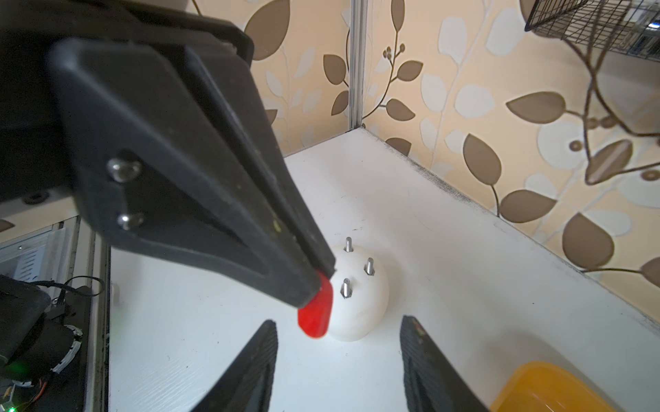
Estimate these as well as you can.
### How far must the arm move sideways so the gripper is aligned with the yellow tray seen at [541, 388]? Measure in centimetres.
25.8 centimetres to the right.

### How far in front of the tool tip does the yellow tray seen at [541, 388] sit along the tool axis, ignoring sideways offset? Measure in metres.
0.101 metres from the fingertips.

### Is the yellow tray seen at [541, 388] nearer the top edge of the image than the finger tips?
No.

